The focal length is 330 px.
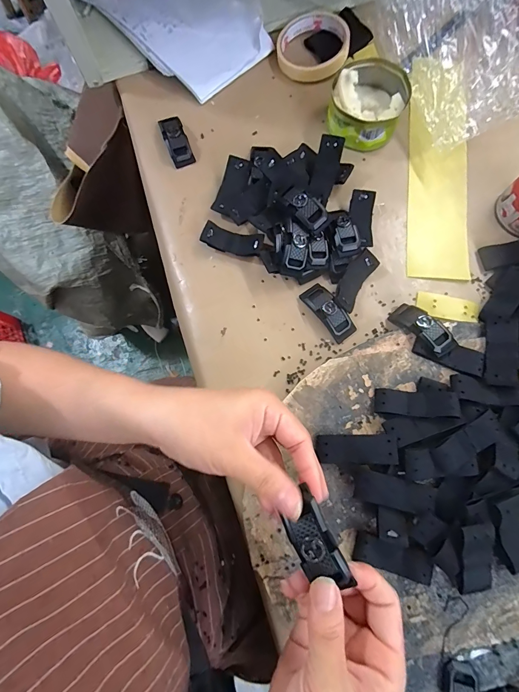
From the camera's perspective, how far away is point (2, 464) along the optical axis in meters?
0.205

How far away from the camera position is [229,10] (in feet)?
1.377

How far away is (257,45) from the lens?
421 millimetres

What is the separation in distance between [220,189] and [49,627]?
0.386 m

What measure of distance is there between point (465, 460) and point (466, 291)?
177 mm

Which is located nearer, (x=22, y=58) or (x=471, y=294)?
(x=471, y=294)

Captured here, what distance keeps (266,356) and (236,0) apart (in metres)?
0.452

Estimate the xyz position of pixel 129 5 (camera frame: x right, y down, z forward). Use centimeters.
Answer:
(-16.9, -44.2, 43.5)

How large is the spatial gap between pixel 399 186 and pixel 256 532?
1.298 ft

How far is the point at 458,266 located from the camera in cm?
36.1

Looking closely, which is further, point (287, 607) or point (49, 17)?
point (49, 17)

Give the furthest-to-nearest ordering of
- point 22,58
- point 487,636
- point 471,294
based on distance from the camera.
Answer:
point 22,58
point 471,294
point 487,636

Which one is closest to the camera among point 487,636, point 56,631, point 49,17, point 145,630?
point 56,631

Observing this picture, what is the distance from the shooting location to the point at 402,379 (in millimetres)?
320

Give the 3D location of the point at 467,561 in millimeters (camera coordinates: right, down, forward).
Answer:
(166, 172, 267)

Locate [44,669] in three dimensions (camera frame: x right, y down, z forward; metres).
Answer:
(-0.102, 0.154, 0.159)

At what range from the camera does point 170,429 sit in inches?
8.30

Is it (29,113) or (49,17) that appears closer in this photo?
(29,113)

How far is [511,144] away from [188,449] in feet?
1.602

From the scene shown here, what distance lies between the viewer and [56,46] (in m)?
1.381

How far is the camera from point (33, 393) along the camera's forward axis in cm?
25.9

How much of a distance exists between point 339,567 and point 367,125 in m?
0.411

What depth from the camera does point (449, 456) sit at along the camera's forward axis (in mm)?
281
